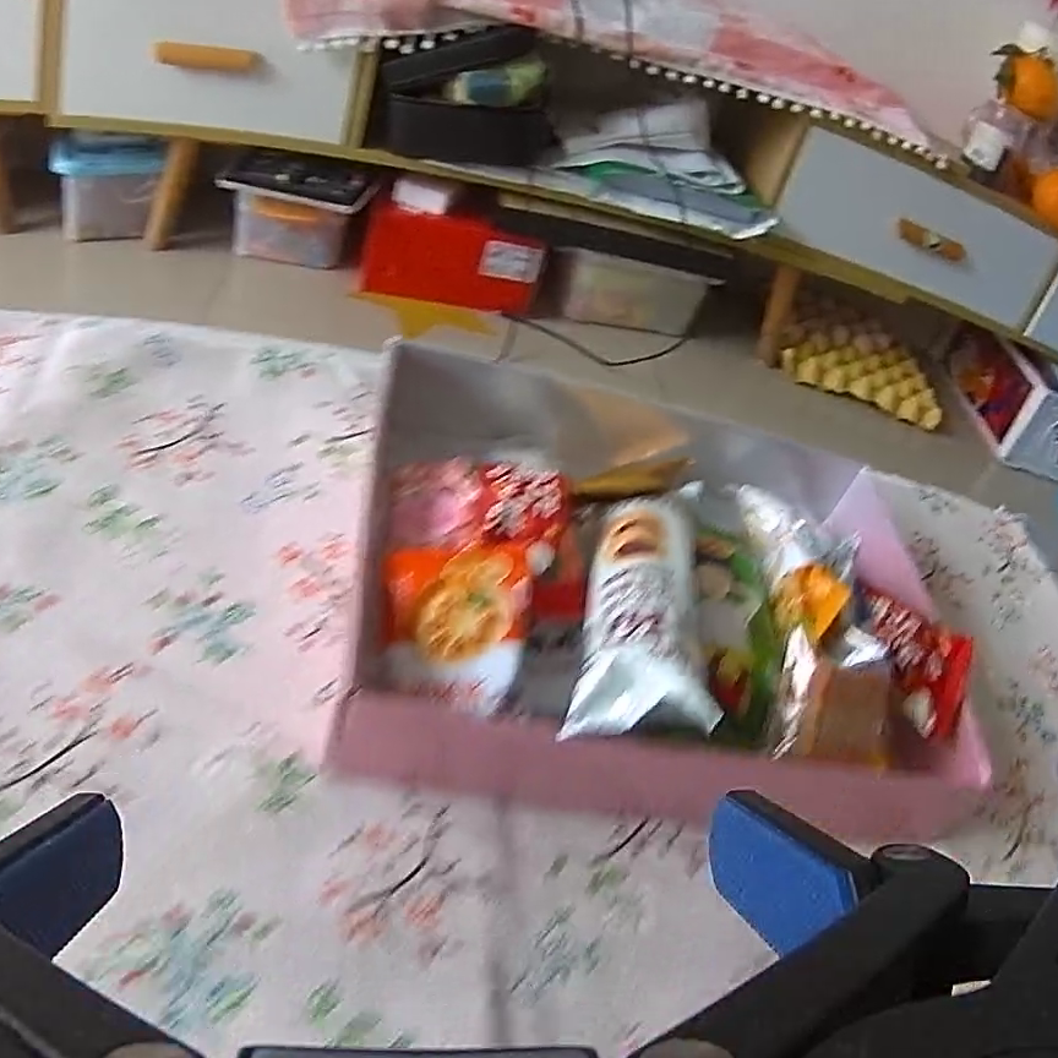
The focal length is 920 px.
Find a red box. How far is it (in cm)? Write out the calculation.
Pixel: (454, 252)
Opposite edges: (361, 243), (539, 276)
Size in the image = sqrt((539 - 361)^2 + (276 - 243)^2) = 181 px
True size: about 23.3 cm
Depth = focal length * true size / size in the image = 920 * 23.3 / 181 = 118.4 cm
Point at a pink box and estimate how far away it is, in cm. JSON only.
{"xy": [650, 779], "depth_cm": 28.5}
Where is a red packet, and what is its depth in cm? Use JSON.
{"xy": [920, 669], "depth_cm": 32.0}
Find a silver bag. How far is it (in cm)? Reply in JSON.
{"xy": [638, 632], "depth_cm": 26.6}
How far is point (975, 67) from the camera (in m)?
1.061
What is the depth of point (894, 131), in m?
0.938
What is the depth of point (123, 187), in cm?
108.4
